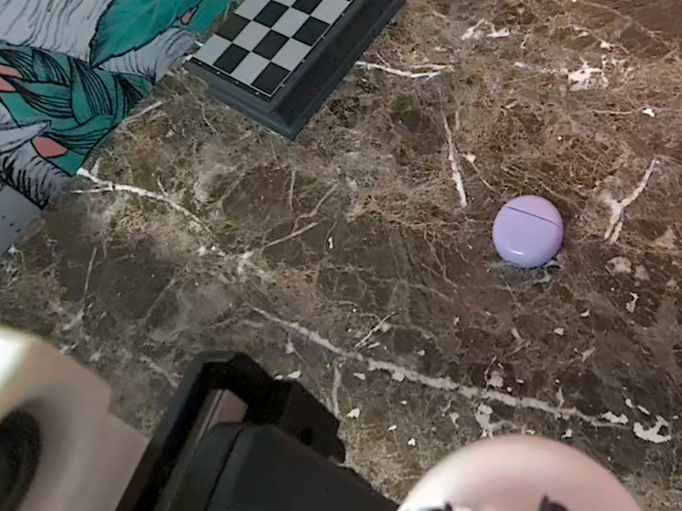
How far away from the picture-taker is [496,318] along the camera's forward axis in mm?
400

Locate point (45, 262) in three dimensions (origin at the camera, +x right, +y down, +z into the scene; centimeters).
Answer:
(-24.5, 0.2, 60.4)

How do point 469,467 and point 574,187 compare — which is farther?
point 574,187

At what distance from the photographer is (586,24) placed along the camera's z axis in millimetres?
467

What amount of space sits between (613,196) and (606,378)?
4.82 inches

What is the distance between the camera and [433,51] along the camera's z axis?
52.5cm

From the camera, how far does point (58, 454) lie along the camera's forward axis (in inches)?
4.29

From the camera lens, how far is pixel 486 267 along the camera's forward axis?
16.43 inches

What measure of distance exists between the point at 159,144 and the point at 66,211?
0.098m

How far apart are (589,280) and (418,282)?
12.2 cm

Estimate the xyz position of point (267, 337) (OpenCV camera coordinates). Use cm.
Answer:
(-4.7, 5.5, 47.4)

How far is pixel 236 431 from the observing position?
0.156m

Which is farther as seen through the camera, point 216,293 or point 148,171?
point 148,171

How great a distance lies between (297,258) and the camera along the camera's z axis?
493 millimetres

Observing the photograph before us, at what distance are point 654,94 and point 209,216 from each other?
38.0 centimetres

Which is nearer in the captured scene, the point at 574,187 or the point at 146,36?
the point at 574,187

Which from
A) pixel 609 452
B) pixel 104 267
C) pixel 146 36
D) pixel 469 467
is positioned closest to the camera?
pixel 469 467

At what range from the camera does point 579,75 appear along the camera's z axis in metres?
0.449

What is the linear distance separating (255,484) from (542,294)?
0.290m

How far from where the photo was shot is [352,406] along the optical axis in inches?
16.57

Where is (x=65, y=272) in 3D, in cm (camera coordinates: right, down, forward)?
(-22.4, 1.0, 59.0)

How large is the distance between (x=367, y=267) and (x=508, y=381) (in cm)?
13.6

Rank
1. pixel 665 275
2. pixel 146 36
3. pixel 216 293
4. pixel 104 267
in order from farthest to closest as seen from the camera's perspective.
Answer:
1. pixel 146 36
2. pixel 104 267
3. pixel 216 293
4. pixel 665 275
